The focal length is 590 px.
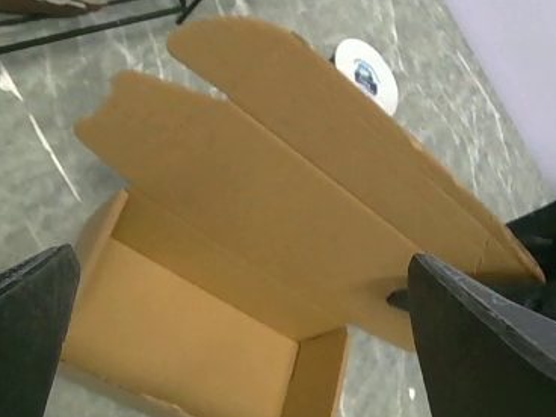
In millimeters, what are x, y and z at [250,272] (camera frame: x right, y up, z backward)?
(-17, -39, -359)

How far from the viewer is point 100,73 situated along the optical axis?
403 millimetres

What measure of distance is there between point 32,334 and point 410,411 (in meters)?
0.419

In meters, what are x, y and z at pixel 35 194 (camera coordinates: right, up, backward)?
(-0.144, 0.009, -0.347)

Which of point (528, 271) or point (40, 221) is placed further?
point (40, 221)

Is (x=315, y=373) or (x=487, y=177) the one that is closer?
(x=315, y=373)

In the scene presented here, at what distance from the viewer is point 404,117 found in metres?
0.620

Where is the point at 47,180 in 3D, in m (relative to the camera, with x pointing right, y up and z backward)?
(-0.140, 0.017, -0.354)

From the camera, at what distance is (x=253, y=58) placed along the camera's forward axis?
0.232 m

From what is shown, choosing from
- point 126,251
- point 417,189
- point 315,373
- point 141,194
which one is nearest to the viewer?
point 417,189

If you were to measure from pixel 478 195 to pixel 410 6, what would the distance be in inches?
9.55

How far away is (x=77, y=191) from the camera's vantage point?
36.4cm

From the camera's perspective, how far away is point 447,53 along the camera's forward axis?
2.403ft

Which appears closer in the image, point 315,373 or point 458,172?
point 315,373

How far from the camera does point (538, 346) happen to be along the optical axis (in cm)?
8.9

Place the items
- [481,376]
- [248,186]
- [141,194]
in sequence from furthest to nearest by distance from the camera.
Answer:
[141,194]
[248,186]
[481,376]

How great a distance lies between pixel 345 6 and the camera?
622 millimetres

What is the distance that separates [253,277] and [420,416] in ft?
0.736

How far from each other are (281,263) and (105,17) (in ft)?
0.739

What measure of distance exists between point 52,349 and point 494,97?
0.744 meters

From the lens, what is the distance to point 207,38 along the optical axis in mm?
231

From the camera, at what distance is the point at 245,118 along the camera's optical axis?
0.254 metres

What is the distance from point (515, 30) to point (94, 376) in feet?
2.281
